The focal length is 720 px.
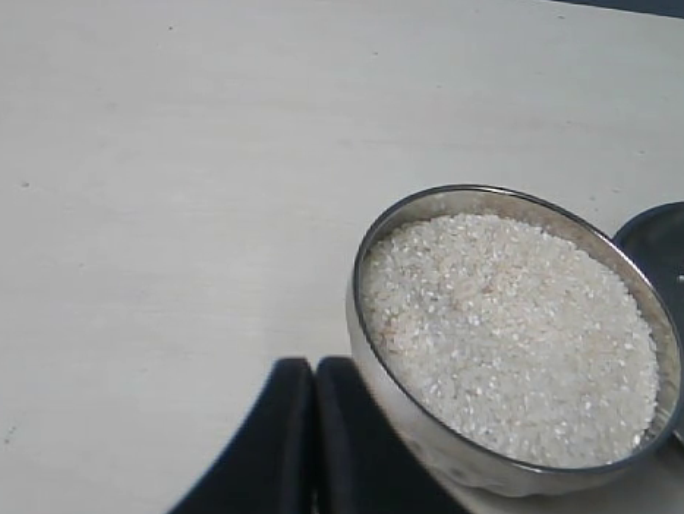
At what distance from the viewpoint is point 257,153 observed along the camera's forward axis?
1.312 feet

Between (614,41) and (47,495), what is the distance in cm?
50.5

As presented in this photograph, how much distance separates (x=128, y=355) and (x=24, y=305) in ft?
0.168

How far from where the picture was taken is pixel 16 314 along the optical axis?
305 millimetres

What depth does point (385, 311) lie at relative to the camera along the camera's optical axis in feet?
0.944

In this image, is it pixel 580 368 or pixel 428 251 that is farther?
pixel 428 251

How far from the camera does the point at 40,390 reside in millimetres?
288

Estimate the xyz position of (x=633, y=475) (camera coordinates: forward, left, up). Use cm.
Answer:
(32.8, -12.6, -9.4)

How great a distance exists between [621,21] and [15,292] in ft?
1.650

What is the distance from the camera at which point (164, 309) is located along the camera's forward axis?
324 mm

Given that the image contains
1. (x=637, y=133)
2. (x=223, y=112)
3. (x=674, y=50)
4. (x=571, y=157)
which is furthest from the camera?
(x=674, y=50)

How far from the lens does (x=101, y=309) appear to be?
1.037 feet

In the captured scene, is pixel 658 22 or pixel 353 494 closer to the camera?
pixel 353 494

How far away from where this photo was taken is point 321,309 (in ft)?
1.127

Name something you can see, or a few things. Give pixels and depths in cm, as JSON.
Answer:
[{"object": "steel bowl", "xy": [425, 425], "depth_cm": 25.0}]

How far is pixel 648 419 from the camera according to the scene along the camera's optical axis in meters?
0.280

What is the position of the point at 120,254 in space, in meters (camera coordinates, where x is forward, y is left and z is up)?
(0.336, 0.104, 0.001)

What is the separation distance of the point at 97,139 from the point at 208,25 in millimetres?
131
